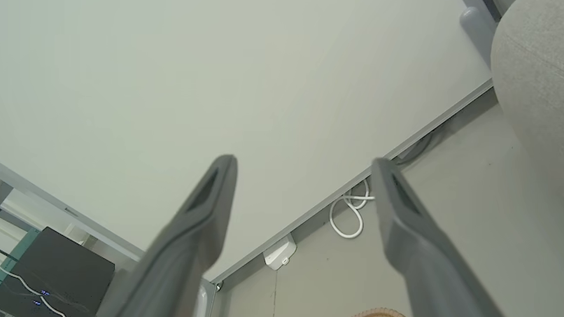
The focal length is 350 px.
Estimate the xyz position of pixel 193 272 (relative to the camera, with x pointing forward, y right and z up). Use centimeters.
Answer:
(7.6, -1.9, -2.5)

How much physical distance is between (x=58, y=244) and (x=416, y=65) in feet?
6.650

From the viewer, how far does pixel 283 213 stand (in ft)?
2.853

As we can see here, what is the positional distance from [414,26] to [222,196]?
2.105 feet

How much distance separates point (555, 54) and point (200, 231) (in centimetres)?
32.6

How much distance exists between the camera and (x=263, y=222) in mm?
885

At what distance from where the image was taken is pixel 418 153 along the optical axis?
2.644ft

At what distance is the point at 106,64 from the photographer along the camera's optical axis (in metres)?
0.661

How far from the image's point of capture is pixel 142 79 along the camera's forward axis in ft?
2.221

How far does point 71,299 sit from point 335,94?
5.905 ft

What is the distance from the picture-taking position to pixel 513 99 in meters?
0.338

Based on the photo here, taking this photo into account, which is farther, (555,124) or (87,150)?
(87,150)

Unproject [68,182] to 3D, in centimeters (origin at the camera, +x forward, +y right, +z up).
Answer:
(81.4, -48.9, -5.4)

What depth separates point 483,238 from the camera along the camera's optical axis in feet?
1.855

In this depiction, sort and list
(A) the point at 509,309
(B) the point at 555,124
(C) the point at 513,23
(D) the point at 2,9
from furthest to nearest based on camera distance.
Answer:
(D) the point at 2,9 → (A) the point at 509,309 → (C) the point at 513,23 → (B) the point at 555,124

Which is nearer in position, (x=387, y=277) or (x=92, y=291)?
(x=387, y=277)

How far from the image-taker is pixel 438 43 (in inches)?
24.95

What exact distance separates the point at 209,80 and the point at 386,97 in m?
0.361

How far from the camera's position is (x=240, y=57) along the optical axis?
651 mm

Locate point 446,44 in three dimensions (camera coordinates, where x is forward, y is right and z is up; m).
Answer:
(0.635, 0.319, 0.223)

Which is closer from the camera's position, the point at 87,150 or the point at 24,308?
the point at 87,150

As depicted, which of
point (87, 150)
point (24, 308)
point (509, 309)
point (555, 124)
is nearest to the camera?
point (555, 124)

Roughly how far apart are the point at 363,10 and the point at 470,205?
16.40 inches
